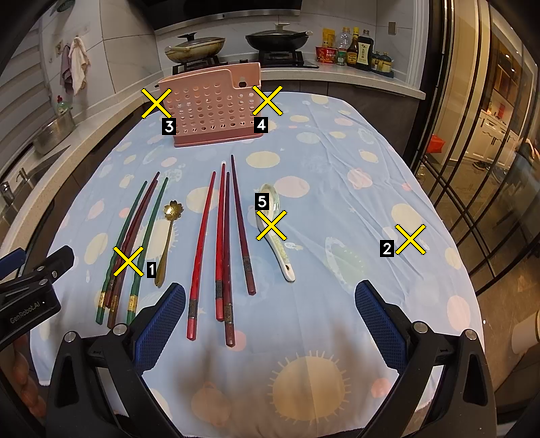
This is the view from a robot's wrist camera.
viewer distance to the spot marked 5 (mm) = 240
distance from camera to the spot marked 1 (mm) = 210
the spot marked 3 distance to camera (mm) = 687
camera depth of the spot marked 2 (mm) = 224
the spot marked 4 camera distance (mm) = 502
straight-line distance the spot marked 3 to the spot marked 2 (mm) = 982
